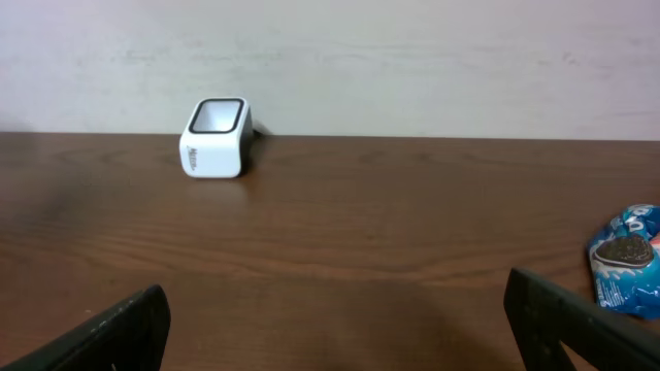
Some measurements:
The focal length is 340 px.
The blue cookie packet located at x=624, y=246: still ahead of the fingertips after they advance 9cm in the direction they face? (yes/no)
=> Yes.
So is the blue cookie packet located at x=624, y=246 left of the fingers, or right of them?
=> Going by the photo, right.
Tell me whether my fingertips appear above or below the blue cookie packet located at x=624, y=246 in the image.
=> In the image, the fingertips are below the blue cookie packet located at x=624, y=246.
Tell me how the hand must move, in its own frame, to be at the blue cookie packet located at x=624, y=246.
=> Shift 26.6cm right, 10.4cm down and 17.8cm forward.
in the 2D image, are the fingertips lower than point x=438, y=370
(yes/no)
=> No.
